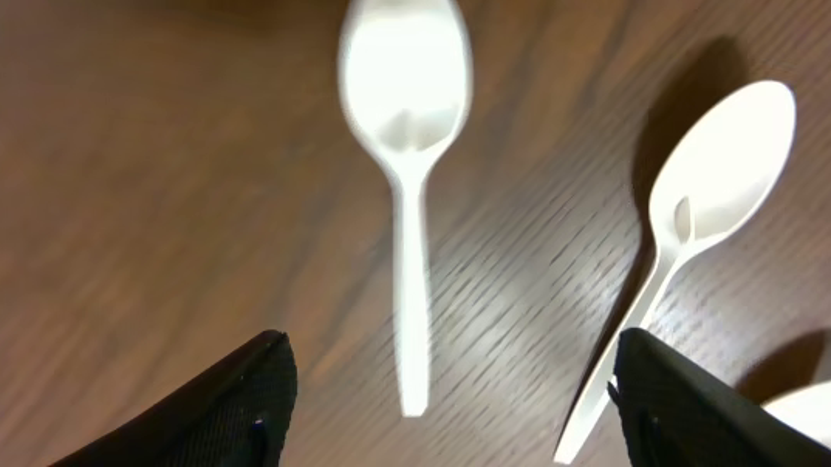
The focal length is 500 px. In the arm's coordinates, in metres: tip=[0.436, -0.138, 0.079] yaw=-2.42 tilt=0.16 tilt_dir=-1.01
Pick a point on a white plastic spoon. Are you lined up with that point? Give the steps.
White plastic spoon: at (404, 65)
Spot straight below the gripper: (440, 220)
Offset right in the image ≈ -0.010 m
Offset up in the image ≈ 0.053 m
Image right, in the arm's axes = (cos(yaw), sin(yaw)) = (cos(-2.42), sin(-2.42)) = (-0.751, -0.661)
Image up, in the arm's axes = (-sin(yaw), cos(yaw)) = (0.661, -0.751)
Move = offset right · image right + offset up · image up = -0.010 · (-0.751, -0.661) + 0.053 · (0.661, -0.751) = (0.043, -0.033) m
Target = tip + move = (0.436, -0.138) + (0.043, -0.033) = (0.479, -0.171) m
Distance to move = √(0.043² + (-0.033)²) = 0.054 m
Lined up (within 0.02 m)? 0.054 ≥ 0.02, so no
